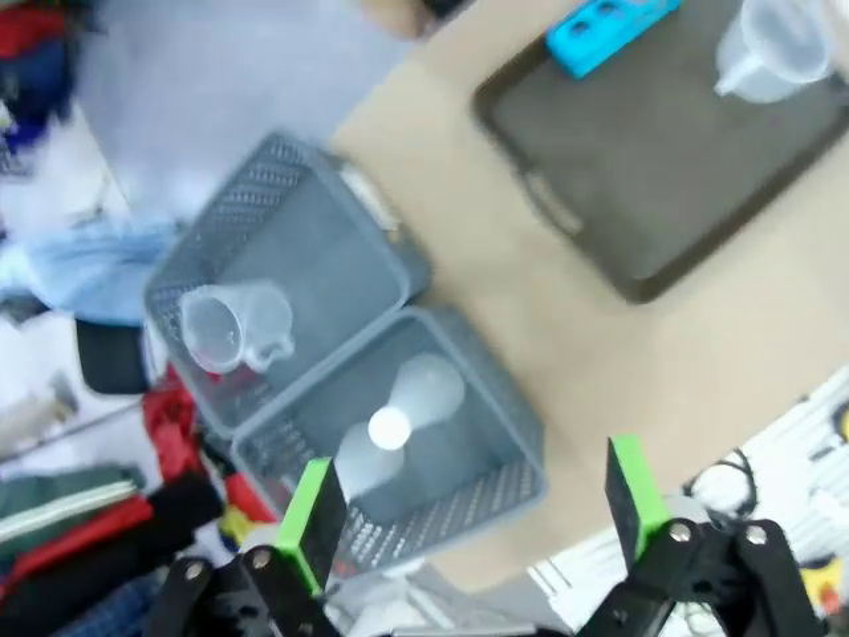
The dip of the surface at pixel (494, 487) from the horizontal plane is 89°.
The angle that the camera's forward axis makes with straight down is 21°.
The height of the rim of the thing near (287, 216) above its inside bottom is 12 centimeters.
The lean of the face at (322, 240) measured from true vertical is 89°.
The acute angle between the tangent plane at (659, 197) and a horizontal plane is 0°.
